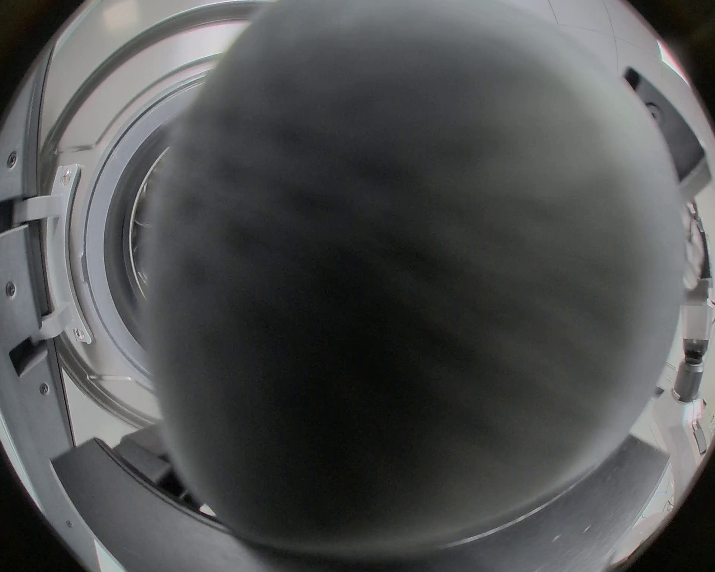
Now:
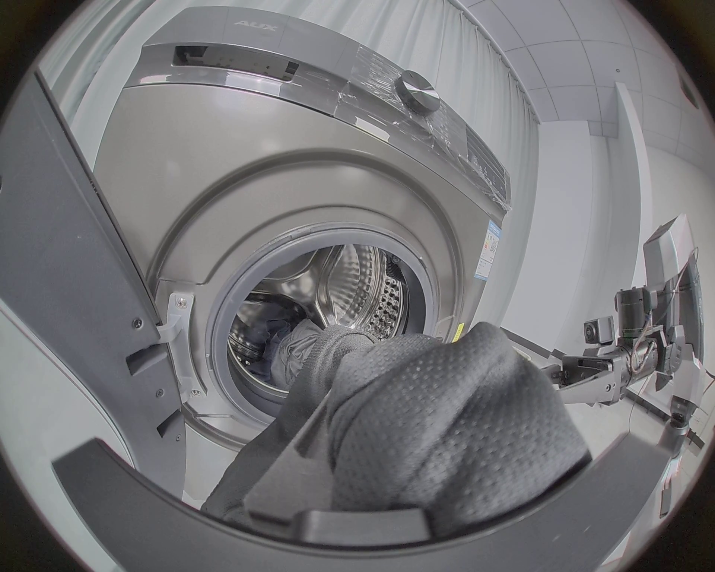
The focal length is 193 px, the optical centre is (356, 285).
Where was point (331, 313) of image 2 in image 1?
hidden
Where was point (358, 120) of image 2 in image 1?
out of view
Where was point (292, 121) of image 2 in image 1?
out of view
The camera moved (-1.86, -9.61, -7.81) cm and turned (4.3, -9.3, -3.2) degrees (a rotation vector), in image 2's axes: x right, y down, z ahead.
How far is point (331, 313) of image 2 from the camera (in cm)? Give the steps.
Same point in image 1: hidden, so can't triangulate
Depth by eye ≈ 54.1 cm
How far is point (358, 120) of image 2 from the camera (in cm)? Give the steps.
Same point in image 1: out of view, so can't triangulate
Depth by eye ≈ 14.9 cm
